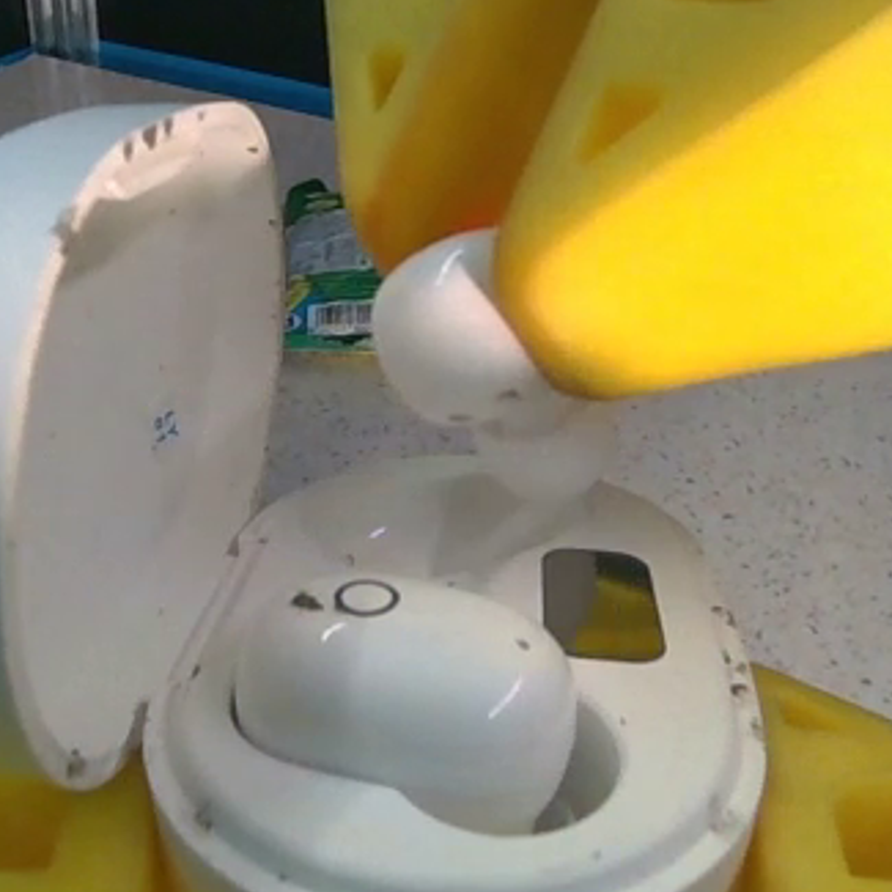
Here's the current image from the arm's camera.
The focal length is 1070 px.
**Question:** If you slide a card upward over the picture from the bottom, which of the lid or the seated earbud at (x=404, y=698) disappears sooner?
**Answer:** the seated earbud

**Question:** If a gripper meant to grasp the leftmost of the seated earbud at (x=404, y=698) or the lid in the image slipped onto the other one, which did it end up grasping?
**Answer:** the seated earbud

**Question:** Which side of centre, right or left, is the only one the lid is absent from?
**Answer:** right

